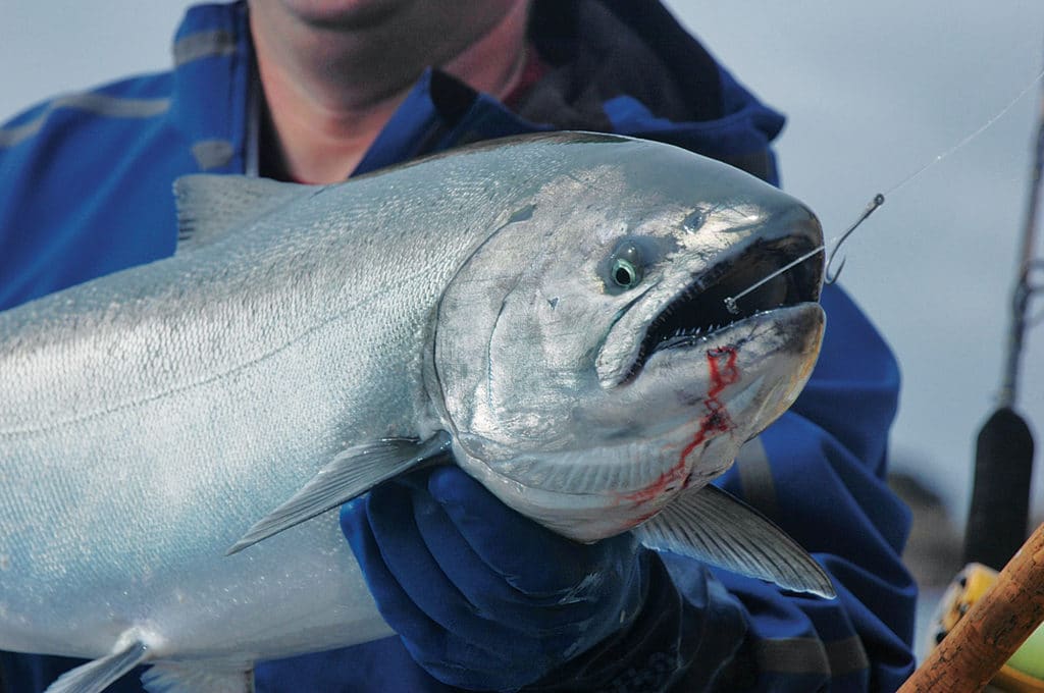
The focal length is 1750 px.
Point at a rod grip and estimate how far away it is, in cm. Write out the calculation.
Pixel: (1000, 490)
Edges: (990, 566), (1008, 407)
Size in the image = √((1008 − 990)² + (566 − 407)²) = 160 px
True size ≈ 14.0 cm
Depth = focal length × true size / size in the image = 1750 × 14.0 / 160 = 153.1 cm
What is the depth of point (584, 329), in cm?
84.2
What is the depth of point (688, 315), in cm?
83.3
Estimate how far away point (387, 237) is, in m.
0.95
